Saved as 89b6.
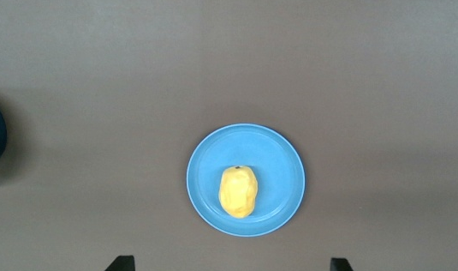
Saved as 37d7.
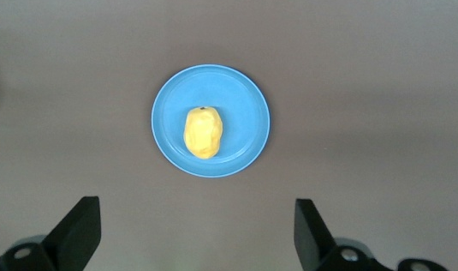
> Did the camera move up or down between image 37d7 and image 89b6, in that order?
up
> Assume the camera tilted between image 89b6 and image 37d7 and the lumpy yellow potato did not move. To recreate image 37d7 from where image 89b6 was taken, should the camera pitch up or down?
down
